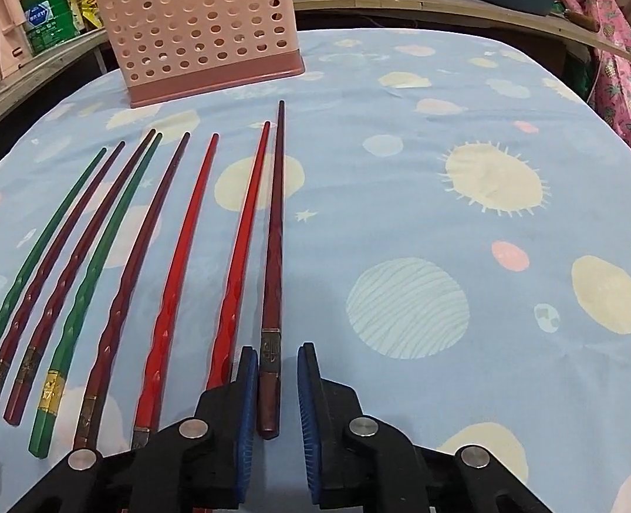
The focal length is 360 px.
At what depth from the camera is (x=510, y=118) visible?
0.240 meters

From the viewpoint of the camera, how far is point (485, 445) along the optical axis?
10.1 cm

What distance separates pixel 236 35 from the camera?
0.288m

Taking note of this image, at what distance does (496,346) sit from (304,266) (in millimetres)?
88

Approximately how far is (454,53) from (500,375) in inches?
15.04

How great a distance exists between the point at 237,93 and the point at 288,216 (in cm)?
18.5

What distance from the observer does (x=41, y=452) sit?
0.101 m

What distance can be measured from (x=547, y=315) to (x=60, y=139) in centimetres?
43.5

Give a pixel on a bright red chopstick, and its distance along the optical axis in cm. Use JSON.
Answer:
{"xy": [242, 239], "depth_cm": 17.3}

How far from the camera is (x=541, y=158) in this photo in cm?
20.4

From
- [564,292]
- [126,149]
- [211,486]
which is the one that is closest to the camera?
[211,486]

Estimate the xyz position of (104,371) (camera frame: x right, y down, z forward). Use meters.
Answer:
(-0.086, 0.048, 0.127)

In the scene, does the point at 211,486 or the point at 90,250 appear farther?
the point at 90,250

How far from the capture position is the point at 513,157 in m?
0.206

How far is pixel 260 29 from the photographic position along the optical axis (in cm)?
28.8

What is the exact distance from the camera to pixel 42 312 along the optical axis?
151 millimetres

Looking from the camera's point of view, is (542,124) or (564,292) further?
(542,124)

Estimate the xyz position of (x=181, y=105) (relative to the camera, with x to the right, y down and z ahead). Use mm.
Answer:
(-123, -143, 305)
